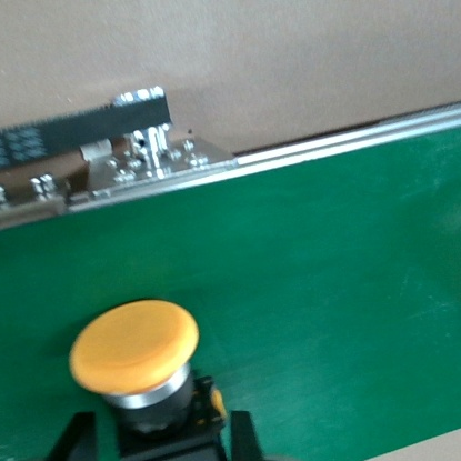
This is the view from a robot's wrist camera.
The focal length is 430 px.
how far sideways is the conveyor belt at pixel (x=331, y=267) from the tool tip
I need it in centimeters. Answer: right: 6.2 centimeters
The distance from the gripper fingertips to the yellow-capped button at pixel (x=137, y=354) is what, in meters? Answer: 0.047 meters
